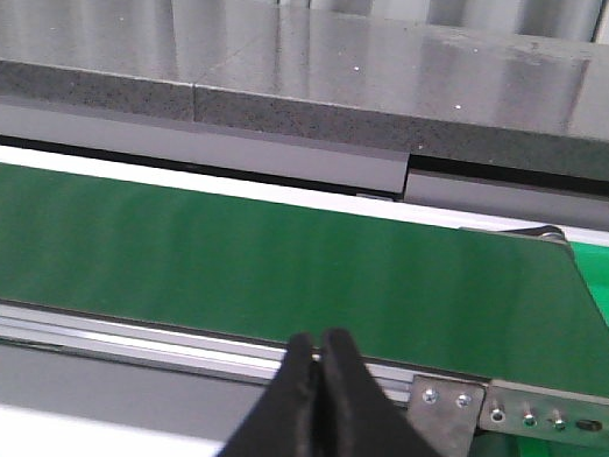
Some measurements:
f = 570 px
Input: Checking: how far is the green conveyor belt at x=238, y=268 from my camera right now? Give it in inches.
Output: Around 13.3in.
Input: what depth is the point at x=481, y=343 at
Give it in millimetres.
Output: Around 296mm.
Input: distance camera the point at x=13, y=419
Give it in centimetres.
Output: Around 31.9cm.
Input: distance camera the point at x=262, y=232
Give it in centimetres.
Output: Around 37.7cm.
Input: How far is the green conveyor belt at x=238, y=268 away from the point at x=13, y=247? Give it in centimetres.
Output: Around 12.9cm.
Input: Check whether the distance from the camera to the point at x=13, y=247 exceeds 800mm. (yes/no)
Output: No.
